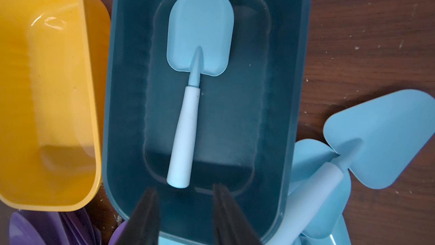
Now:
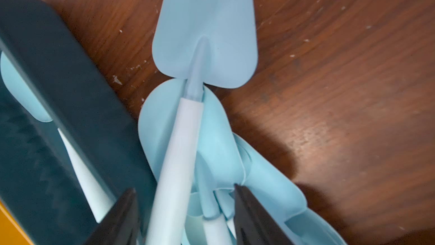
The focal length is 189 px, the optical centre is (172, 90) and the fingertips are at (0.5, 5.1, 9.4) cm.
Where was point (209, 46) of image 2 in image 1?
[360, 147]
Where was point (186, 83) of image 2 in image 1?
[337, 156]
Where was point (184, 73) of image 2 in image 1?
[336, 148]
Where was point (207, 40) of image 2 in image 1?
[362, 143]
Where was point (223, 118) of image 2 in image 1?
[345, 196]
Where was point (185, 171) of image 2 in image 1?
[314, 212]
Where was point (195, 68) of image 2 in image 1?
[350, 156]
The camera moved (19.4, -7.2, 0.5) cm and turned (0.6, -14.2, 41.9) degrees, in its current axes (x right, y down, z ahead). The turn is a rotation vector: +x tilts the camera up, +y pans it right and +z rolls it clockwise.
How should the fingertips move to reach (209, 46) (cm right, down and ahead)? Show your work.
In image 1: (360, 147)
Lens distortion: small
With the camera's turn undone = (360, 147) rotated by (-0.6, 14.2, -41.9) degrees = (470, -43)
Shift in x = 470 - 209 = 261 px
Pixels from centre = 470 - 172 = 298 px
Depth = (focal length × move right - pixels from centre × move ahead) / shift = (189 × 19.4 - 298 × 0.5) / 261 = (3666.6 - 149) / 261 = 3517.6 / 261 = 13.5 cm
Right of the camera ≈ 2.6 cm
Down from the camera ≈ -2.9 cm
Offset = (right, down, depth) - fingertips = (2.6, -2.9, 13.5) - (0.5, 5.1, 9.4) = (2.1, -8.0, 4.1) cm
Would closing now pinch that exact spot? no
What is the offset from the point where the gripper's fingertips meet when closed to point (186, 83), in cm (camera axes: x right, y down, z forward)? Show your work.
In image 1: (337, 156)
Lens distortion: small
With the camera's turn undone = (337, 156) rotated by (-0.6, 14.2, -41.9) degrees = (447, -10)
Shift in x = 447 - 186 = 261 px
Pixels from centre = 447 - 172 = 275 px
Depth = (focal length × move right - pixels from centre × move ahead) / shift = (189 × 19.4 - 275 × 0.5) / 261 = (3666.6 - 137.5) / 261 = 3529.1 / 261 = 13.5 cm
Right of the camera = (x - centre x) × depth / focal length = (186 - 172) × 13.5 / 189 = 1.0 cm
Down from the camera = (y - centre y) × depth / focal length = (83 - 90) × 13.5 / 189 = -0.5 cm
Offset = (right, down, depth) - fingertips = (1.0, -0.5, 13.5) - (0.5, 5.1, 9.4) = (0.5, -5.6, 4.1) cm
Would closing now pinch that exact spot? no
